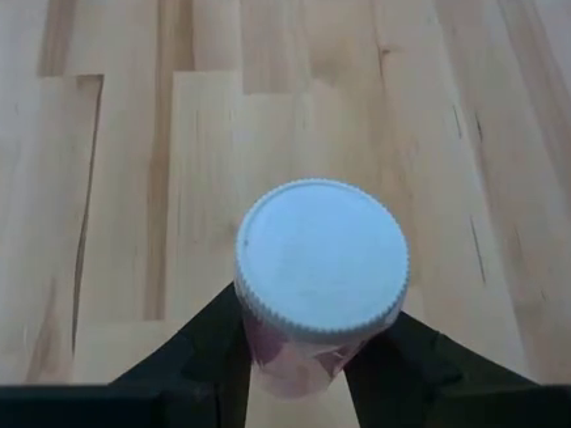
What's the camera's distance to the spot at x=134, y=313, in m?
roughly 0.21 m
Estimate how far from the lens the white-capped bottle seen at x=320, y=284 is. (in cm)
roughly 7 cm
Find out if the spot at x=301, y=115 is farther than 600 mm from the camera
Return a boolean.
false
